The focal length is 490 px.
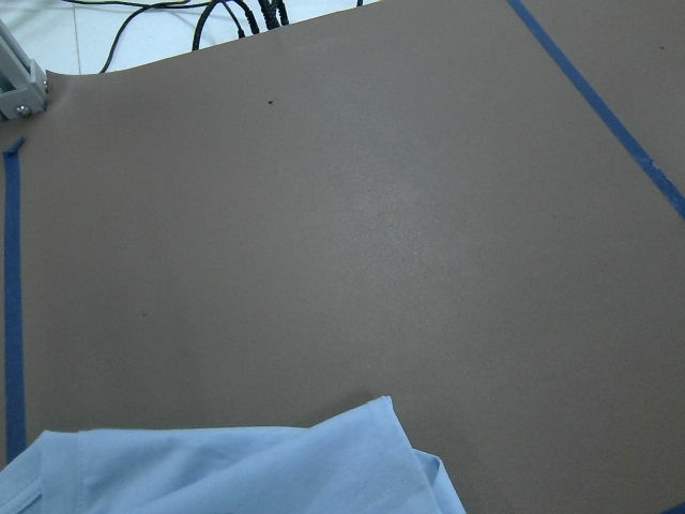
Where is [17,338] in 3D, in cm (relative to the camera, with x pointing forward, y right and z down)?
(28.1, -18.6, 4.8)

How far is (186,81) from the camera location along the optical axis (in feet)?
1.240

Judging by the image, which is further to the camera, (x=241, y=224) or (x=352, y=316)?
(x=241, y=224)

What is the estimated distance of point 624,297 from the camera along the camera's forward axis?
0.901 feet

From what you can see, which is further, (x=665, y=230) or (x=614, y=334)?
(x=665, y=230)

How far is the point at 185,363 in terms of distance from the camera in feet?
0.885

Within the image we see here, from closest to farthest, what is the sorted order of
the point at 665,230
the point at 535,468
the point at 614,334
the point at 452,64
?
the point at 535,468 → the point at 614,334 → the point at 665,230 → the point at 452,64

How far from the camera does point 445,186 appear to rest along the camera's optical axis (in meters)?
0.318

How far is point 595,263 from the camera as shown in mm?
286

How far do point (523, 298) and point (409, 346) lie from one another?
2.80 inches

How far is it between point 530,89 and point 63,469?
1.218 ft

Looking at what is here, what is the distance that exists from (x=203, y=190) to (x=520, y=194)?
20.5cm

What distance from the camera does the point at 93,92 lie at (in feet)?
1.233

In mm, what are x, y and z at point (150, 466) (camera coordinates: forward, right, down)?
(244, -95, 104)

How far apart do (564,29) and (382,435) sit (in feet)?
1.107

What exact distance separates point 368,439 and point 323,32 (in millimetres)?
312

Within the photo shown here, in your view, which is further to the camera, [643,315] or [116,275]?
[116,275]

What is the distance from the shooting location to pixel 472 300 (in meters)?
0.279

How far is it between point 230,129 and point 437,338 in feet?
0.676

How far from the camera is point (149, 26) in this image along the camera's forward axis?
586 millimetres

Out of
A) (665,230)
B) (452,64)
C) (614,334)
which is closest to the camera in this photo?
(614,334)

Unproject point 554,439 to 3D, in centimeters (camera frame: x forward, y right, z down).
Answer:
(24.1, 10.3, 9.0)

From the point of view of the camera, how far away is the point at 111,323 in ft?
0.929
